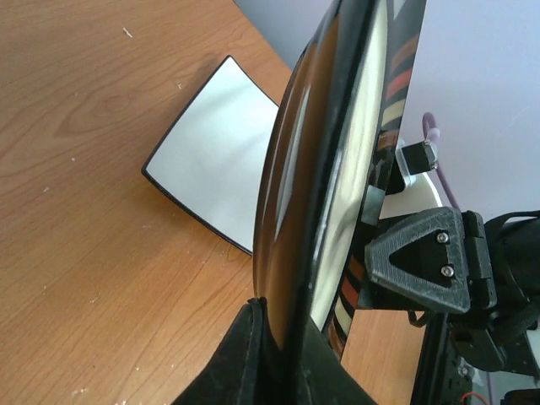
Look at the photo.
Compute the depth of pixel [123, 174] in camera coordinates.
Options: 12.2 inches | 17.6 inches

12.2 inches

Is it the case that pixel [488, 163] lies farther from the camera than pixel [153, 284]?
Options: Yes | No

Yes

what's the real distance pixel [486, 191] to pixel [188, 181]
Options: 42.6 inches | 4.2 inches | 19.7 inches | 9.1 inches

19.7 inches

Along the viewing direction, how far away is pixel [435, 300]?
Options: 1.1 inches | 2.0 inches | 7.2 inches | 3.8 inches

7.2 inches

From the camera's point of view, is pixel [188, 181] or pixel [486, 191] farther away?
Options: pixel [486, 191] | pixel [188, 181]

pixel [486, 191]

